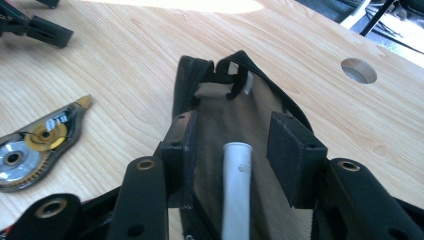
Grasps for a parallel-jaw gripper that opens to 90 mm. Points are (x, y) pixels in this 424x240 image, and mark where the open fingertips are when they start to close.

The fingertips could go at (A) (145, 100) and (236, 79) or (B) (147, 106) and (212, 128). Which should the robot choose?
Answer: B

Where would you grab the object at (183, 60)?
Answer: [[161, 90], [212, 106]]

